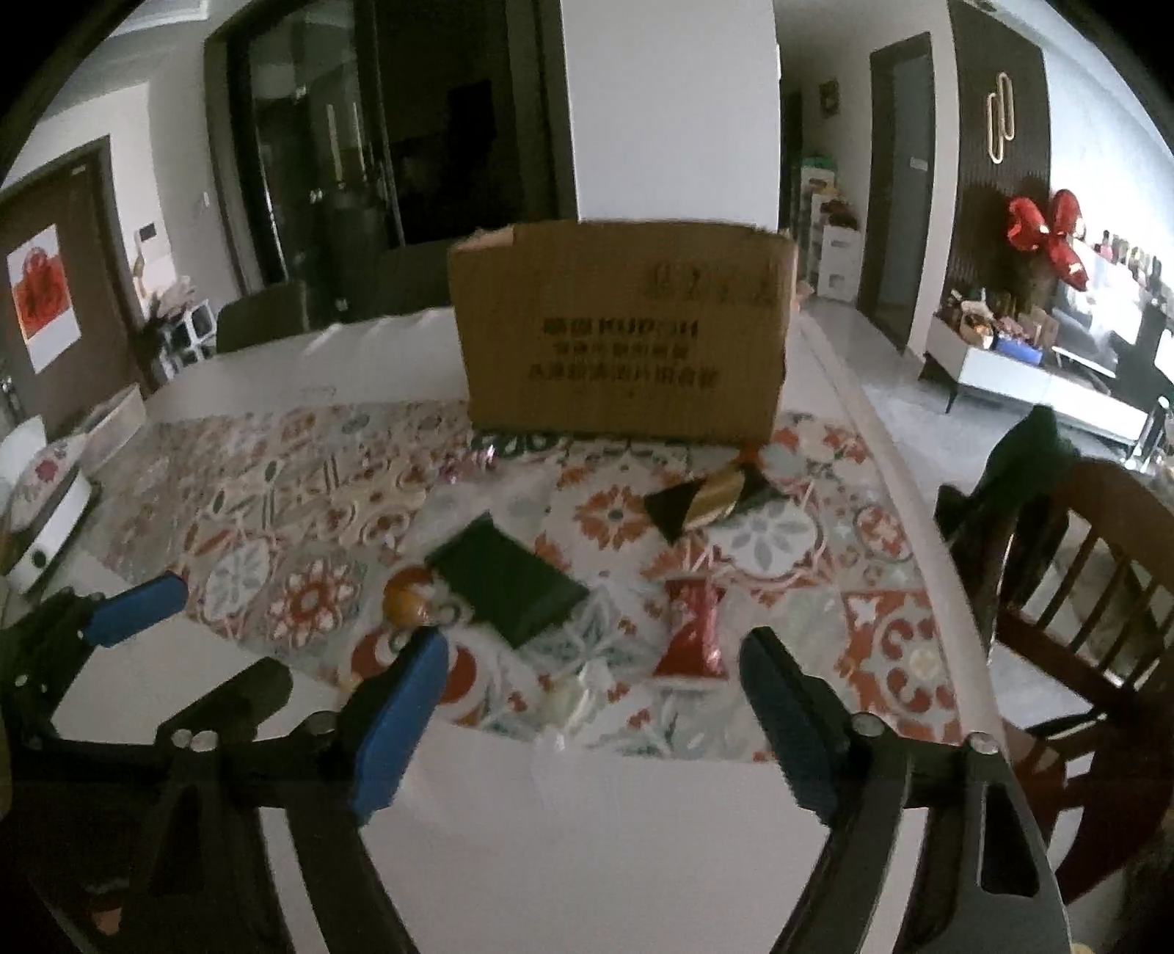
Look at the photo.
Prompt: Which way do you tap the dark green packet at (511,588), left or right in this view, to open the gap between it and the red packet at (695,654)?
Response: Left.

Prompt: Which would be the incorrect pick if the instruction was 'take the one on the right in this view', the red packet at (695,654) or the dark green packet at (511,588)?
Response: The dark green packet.

